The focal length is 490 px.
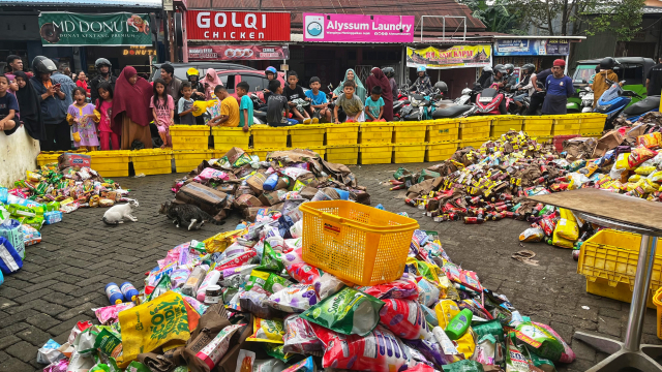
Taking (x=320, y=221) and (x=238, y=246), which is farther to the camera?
(x=238, y=246)

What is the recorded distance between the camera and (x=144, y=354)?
9.24ft

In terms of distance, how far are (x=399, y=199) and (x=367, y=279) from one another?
455 centimetres

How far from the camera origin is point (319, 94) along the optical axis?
11.0m

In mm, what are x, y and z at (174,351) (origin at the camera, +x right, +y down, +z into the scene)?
(-944, 1001, 2928)

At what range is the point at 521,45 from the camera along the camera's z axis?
23109 millimetres

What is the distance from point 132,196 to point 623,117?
10065 mm

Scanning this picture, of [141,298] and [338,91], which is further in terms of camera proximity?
[338,91]

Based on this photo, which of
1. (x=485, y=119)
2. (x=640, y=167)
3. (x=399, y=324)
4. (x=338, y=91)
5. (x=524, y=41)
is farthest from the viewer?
(x=524, y=41)

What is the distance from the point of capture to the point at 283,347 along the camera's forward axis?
2.80 meters

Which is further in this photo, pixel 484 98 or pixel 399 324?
pixel 484 98

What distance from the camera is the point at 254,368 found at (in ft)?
9.39

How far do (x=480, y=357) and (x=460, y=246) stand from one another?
2531 millimetres

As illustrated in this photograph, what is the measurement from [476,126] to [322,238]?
25.2 feet

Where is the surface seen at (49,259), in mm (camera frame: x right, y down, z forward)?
(-3028, 795, 5219)

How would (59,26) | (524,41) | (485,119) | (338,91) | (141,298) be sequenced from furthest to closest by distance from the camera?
(524,41), (59,26), (338,91), (485,119), (141,298)

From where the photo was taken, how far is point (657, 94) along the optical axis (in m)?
12.7

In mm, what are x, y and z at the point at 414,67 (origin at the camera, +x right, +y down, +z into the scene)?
(3792, -5394, 22125)

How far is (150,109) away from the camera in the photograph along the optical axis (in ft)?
30.1

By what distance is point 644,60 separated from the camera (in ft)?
51.9

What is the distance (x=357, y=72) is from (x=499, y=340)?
20.8 m

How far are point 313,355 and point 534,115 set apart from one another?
33.2 ft

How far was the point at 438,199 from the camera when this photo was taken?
6.78 meters
